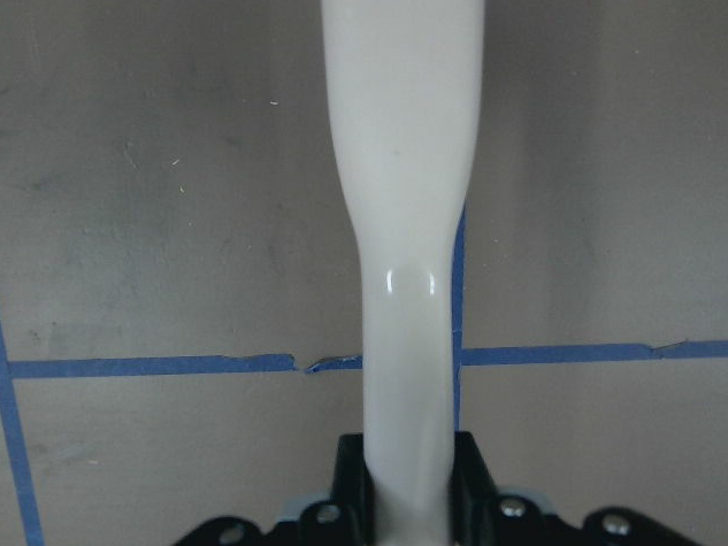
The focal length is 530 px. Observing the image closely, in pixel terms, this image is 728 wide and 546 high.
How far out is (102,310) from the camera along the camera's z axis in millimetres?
272

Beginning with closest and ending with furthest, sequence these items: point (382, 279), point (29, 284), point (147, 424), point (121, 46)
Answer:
1. point (382, 279)
2. point (121, 46)
3. point (29, 284)
4. point (147, 424)

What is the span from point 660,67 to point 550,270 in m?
0.108

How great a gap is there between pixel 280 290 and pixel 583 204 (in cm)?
15.8

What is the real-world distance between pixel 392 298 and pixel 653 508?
0.908ft

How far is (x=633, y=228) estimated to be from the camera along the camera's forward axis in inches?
10.62

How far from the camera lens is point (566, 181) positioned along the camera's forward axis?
26.2cm

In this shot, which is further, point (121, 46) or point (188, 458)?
point (188, 458)

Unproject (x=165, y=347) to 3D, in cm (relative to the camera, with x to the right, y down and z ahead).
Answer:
(-10.4, 3.9, 27.9)

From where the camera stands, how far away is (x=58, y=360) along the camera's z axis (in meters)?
0.279

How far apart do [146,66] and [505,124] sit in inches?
6.63

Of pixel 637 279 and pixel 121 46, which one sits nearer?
pixel 121 46

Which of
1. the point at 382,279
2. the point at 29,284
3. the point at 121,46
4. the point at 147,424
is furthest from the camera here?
the point at 147,424

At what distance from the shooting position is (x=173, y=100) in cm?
24.8

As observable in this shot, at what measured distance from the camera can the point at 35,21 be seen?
0.778ft

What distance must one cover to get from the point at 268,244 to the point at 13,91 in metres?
0.135

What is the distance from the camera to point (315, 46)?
0.244 meters

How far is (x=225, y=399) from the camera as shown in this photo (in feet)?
0.942

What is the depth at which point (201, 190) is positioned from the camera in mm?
259

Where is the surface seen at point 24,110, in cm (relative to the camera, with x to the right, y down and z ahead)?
(-15.7, -7.5, 24.7)

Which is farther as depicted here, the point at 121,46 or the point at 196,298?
the point at 196,298

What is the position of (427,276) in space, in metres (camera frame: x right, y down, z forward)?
(0.016, 0.001, 0.135)

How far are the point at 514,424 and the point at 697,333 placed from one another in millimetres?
109
